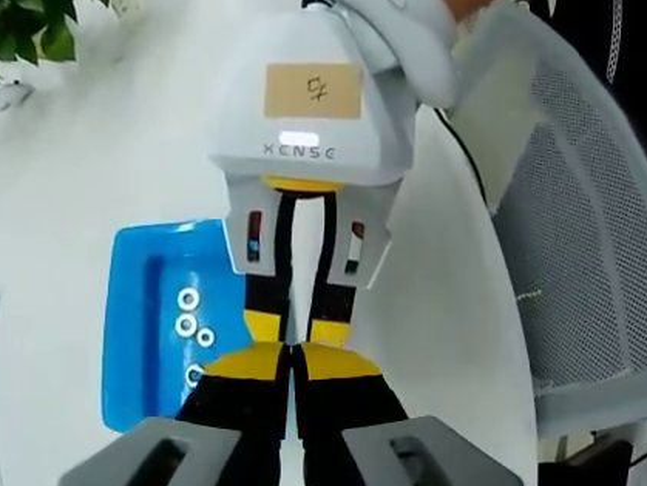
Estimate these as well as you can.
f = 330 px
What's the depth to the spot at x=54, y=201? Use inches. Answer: Looks like 11.9 in.
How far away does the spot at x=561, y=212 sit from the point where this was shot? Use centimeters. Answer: About 27.3 cm from the camera.
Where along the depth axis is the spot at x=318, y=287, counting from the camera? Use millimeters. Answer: I'd say 170 mm.
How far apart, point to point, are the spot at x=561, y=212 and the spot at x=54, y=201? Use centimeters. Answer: It's about 58.1 cm.
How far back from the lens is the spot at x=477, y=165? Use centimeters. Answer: It's roughly 36.4 cm from the lens.
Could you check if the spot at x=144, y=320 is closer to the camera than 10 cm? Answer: No
